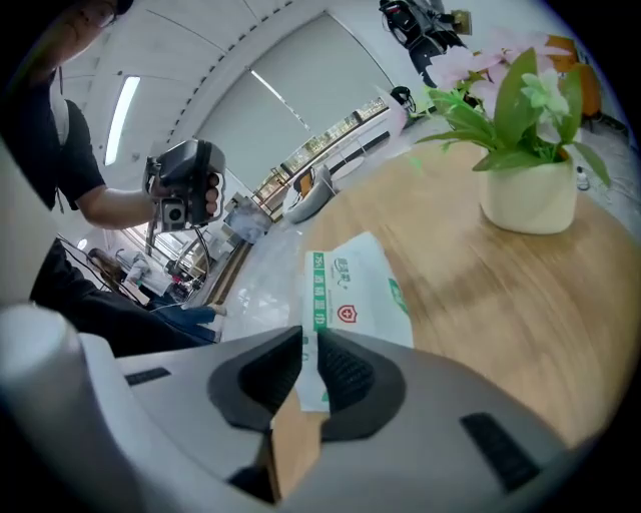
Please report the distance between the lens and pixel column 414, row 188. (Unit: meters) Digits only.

0.249

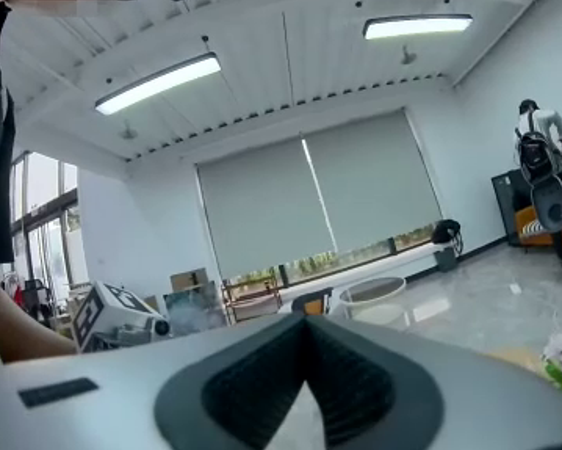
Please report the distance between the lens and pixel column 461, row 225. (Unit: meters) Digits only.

3.050

